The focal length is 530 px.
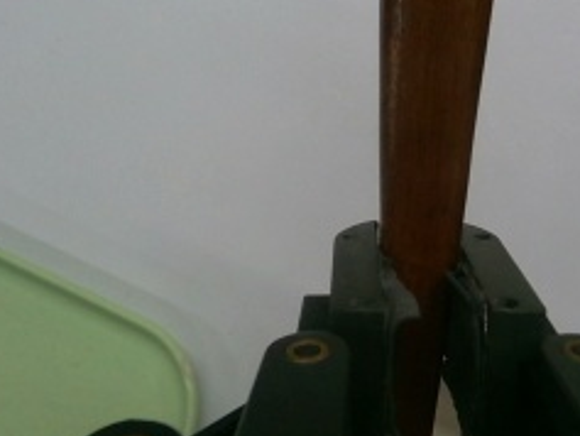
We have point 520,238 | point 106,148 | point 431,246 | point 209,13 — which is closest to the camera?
point 431,246

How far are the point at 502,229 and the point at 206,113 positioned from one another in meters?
0.14

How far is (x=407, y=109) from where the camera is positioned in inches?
3.01

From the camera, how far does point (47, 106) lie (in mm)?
252

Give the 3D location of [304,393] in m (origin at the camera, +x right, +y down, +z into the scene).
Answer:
(0.002, 0.021, 0.064)

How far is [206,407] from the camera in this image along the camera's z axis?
0.19 m

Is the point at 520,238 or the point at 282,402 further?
the point at 520,238

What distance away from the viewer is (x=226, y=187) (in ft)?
0.74

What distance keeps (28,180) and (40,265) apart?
0.04 meters

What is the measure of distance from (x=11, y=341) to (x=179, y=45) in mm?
143

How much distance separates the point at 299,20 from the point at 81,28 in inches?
4.02

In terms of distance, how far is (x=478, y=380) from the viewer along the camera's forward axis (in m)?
0.07

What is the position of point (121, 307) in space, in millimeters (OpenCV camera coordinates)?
(-60, 33, 202)

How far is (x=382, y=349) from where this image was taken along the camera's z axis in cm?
7.5

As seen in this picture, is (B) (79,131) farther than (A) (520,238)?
Yes

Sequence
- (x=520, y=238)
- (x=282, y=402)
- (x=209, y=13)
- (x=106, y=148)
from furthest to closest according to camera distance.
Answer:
(x=209, y=13), (x=106, y=148), (x=520, y=238), (x=282, y=402)

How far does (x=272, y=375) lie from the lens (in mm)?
68

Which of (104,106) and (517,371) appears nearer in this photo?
(517,371)

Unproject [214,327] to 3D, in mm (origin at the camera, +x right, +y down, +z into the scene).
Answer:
(-27, 41, 203)

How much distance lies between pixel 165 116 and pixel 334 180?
0.08 metres

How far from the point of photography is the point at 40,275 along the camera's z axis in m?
0.21

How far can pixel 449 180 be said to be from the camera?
0.08 metres

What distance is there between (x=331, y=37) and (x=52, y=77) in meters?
0.13
